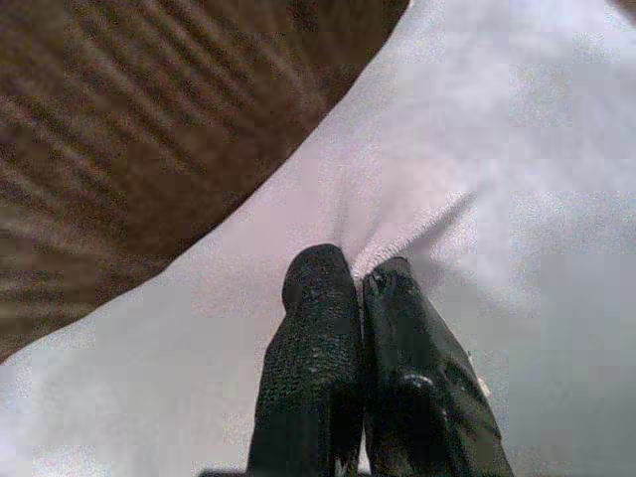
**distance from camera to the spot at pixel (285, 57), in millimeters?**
~426 mm

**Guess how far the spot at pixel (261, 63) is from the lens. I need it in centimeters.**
~42.7 cm

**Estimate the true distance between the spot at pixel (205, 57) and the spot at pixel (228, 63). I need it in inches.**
~0.9 in

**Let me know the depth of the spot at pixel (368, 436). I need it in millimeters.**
~64 mm

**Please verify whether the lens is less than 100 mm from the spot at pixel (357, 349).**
Yes

